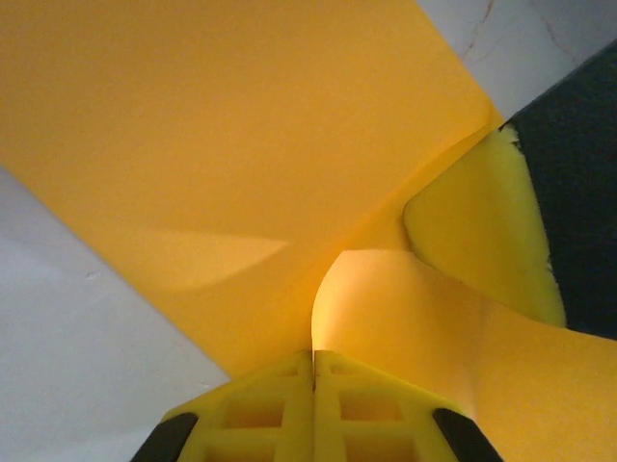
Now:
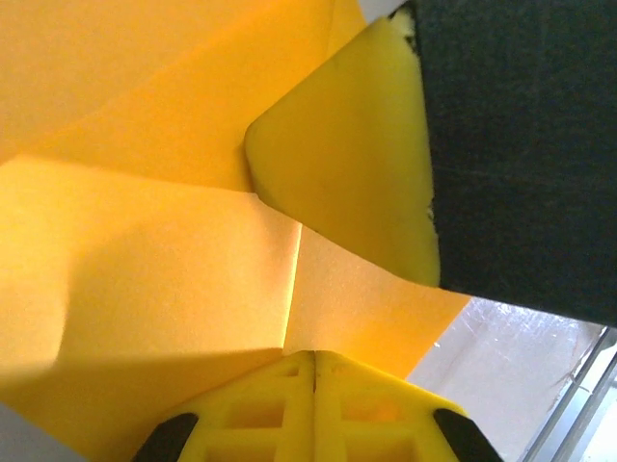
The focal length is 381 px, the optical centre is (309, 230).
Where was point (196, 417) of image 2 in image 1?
on the gripper
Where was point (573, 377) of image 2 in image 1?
out of view
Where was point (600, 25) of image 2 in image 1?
out of view
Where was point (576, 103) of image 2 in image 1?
out of view
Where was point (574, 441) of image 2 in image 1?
out of view
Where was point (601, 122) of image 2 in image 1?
out of view
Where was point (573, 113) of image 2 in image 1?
out of view
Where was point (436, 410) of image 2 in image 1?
on the gripper
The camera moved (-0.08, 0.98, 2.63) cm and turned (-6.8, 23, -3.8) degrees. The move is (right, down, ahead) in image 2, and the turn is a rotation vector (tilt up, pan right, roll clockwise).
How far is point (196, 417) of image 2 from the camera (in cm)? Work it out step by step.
Same point in image 1: it moves with the camera, so can't triangulate
Estimated depth ≈ 6.2 cm
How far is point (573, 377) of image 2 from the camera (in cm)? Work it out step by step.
Same point in image 1: out of view, so can't triangulate
Estimated depth ≈ 19.6 cm
